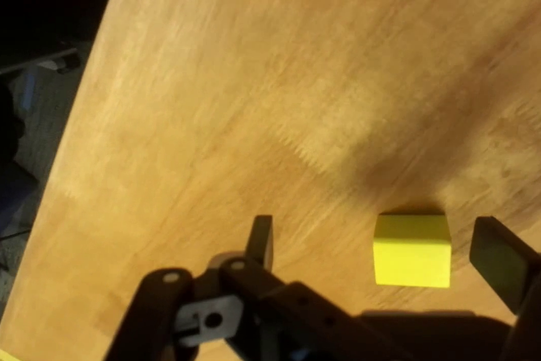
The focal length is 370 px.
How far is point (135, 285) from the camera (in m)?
0.28
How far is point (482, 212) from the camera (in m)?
0.18
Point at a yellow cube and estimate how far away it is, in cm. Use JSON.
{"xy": [412, 242], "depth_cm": 16.7}
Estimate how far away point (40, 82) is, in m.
1.14
